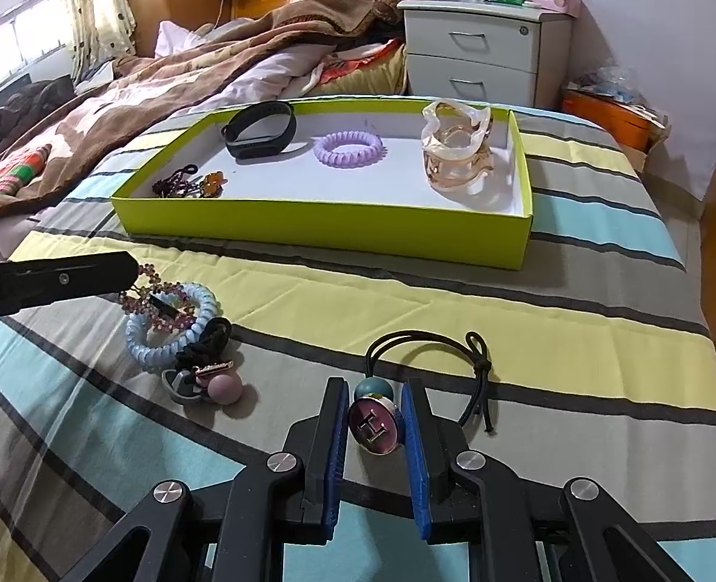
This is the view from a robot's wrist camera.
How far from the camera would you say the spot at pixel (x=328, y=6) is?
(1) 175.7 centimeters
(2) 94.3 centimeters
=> 2
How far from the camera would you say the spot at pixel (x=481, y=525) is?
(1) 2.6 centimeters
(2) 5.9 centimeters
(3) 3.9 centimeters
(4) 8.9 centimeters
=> 2
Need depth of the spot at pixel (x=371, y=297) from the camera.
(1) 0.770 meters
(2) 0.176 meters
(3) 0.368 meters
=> 2
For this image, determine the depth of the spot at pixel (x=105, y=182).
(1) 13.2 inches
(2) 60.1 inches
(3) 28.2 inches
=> 1
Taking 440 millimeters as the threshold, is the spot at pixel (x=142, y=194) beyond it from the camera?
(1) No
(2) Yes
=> 1
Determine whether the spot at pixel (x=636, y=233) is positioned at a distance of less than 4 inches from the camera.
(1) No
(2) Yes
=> 1
